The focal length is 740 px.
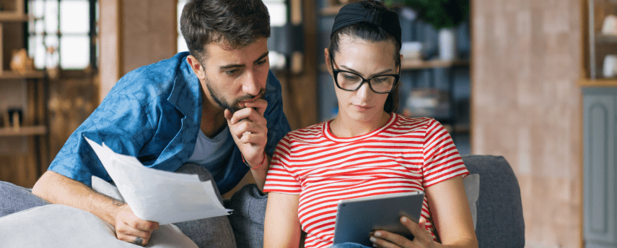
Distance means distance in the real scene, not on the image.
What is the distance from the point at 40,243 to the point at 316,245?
1.89 ft

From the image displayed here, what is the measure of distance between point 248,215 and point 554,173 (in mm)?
2965

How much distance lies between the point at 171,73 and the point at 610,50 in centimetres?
325

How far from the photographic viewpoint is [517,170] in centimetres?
460

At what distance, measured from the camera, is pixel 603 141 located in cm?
408

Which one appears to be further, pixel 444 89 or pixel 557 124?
pixel 444 89

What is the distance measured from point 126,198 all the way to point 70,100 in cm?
553

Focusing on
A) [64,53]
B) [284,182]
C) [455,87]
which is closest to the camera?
[284,182]

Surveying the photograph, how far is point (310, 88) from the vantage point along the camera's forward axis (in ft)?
23.2

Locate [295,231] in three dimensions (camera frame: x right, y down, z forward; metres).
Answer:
(-0.03, 0.25, 1.71)

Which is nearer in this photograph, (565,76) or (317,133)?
(317,133)

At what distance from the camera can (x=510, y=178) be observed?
2.02 m

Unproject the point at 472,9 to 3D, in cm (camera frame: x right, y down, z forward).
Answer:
(107, -75, 485)

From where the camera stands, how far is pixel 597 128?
411cm

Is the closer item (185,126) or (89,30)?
(185,126)

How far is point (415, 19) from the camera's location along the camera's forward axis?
5.33 m

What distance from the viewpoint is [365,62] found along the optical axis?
1.65 meters

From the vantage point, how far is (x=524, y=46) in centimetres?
448

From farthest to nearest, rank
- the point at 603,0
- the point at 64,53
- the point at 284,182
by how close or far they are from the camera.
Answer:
1. the point at 64,53
2. the point at 603,0
3. the point at 284,182

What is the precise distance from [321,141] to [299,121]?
17.3ft

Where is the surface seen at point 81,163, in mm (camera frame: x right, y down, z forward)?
(-526, 92, 1750)

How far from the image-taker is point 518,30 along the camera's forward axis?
4515mm

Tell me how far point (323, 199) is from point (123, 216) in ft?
1.41
